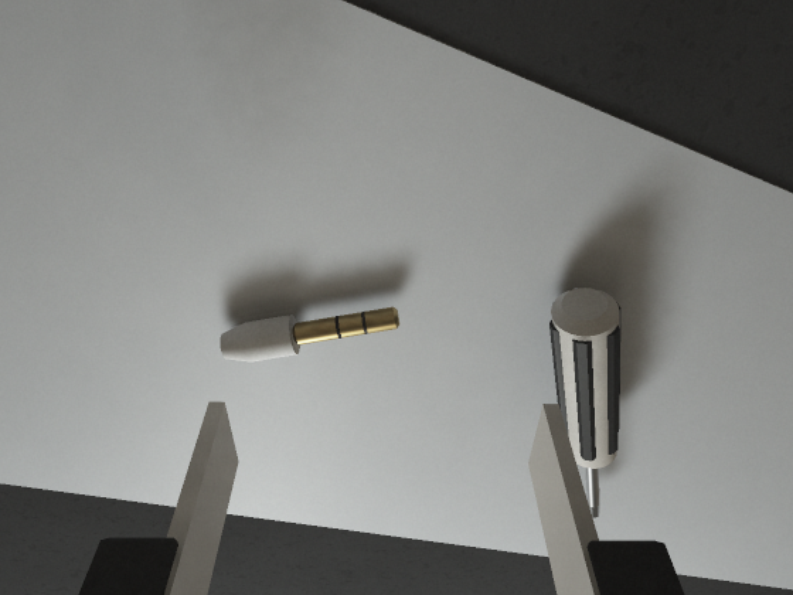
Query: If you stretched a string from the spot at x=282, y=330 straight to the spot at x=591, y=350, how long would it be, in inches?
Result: 3
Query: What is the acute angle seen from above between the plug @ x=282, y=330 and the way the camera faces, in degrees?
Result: 85
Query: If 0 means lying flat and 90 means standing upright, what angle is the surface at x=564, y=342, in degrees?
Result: 51
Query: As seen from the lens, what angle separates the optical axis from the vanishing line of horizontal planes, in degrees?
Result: 45
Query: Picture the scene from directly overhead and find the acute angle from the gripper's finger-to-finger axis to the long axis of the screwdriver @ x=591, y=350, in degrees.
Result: 75
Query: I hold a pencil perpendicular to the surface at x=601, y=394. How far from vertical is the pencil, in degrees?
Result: 7
